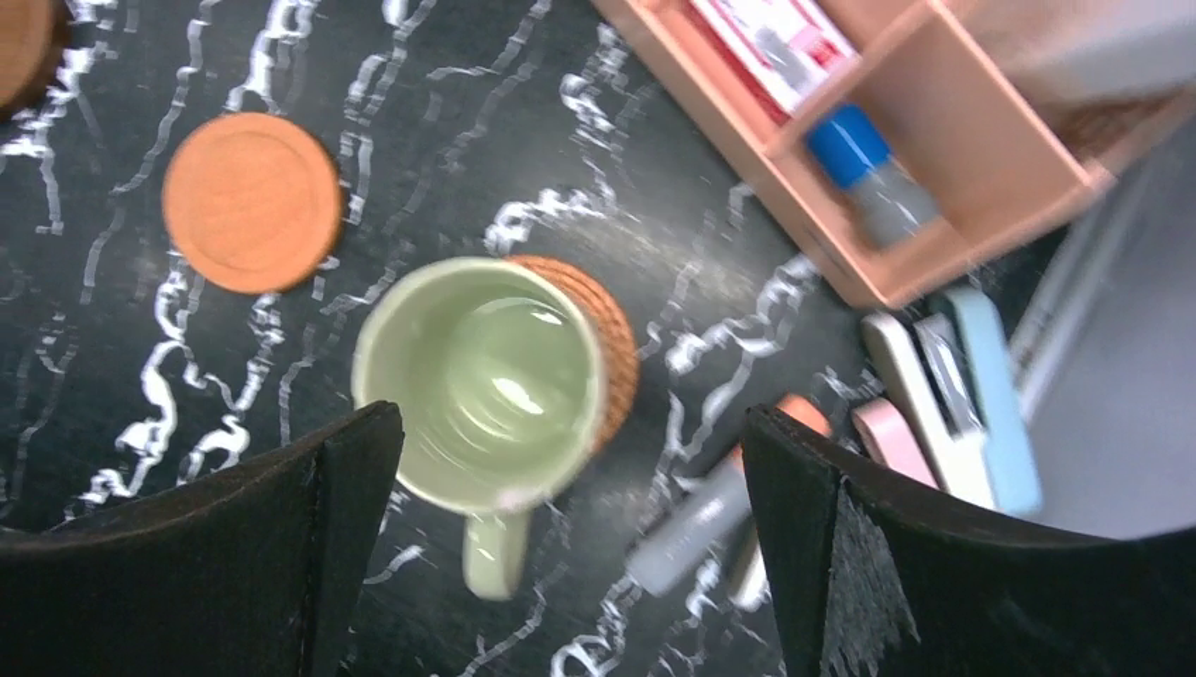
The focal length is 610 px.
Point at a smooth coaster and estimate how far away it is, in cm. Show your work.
Position in the image: (251, 189)
Endpoints: (251, 113), (251, 292)
Apparent size = 292 − 113 = 179 px
True size ≈ 8.9 cm
Distance from the camera = focal length × true size / apparent size = 610 × 8.9 / 179 = 30.3 cm
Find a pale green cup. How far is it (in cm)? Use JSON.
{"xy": [480, 353], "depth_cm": 29.1}
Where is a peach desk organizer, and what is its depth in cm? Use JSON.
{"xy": [1014, 172], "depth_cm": 22.2}
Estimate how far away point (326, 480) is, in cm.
10.8
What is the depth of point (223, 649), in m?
0.079
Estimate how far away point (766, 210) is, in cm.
29.6
